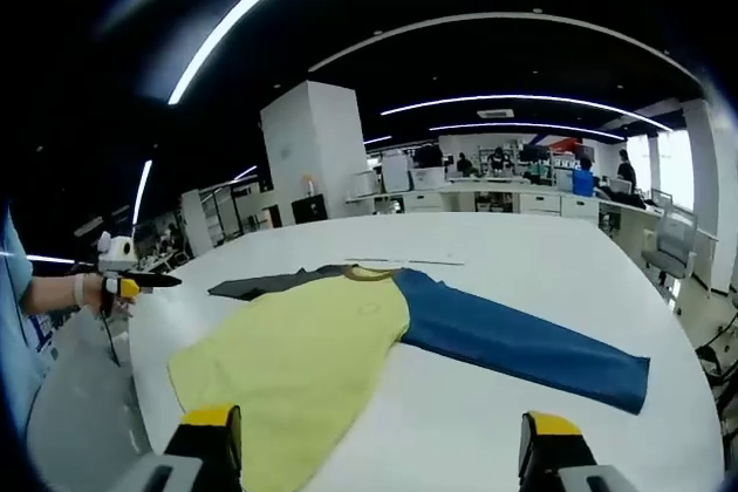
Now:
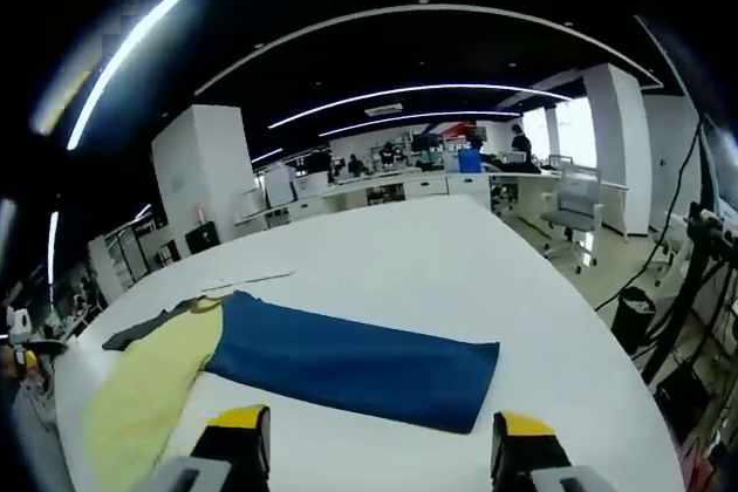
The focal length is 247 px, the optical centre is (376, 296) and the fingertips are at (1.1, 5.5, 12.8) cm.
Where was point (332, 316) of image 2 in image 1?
[519, 310]
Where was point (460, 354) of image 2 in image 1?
[628, 361]
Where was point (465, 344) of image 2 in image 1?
[628, 355]
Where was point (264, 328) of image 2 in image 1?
[457, 310]
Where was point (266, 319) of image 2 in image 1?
[454, 301]
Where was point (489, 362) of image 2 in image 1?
[644, 371]
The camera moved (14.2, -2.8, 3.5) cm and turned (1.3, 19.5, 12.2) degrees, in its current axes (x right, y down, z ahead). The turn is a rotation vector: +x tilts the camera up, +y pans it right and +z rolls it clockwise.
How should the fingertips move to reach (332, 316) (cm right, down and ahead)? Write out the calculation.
Match in image 1: (519, 310)
Lens distortion: too large to triangulate
Depth by eye ≈ 30.5 cm
Right of the camera ≈ -5.6 cm
Down from the camera ≈ 2.5 cm
From the fingertips = (right, down, depth) - fingertips = (-5.6, 2.5, 30.5) - (1.1, 5.5, 12.8) = (-6.7, -3.0, 17.7) cm
Would the fingertips close on that exact spot? no
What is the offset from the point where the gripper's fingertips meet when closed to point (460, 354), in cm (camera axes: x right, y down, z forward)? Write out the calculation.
Match in image 1: (628, 361)
Lens distortion: too large to triangulate
Depth by eye ≈ 20.6 cm
Right of the camera ≈ 7.4 cm
Down from the camera ≈ 5.1 cm
From the fingertips = (right, down, depth) - fingertips = (7.4, 5.1, 20.6) - (1.1, 5.5, 12.8) = (6.3, -0.4, 7.8) cm
Would the fingertips close on that exact spot? no
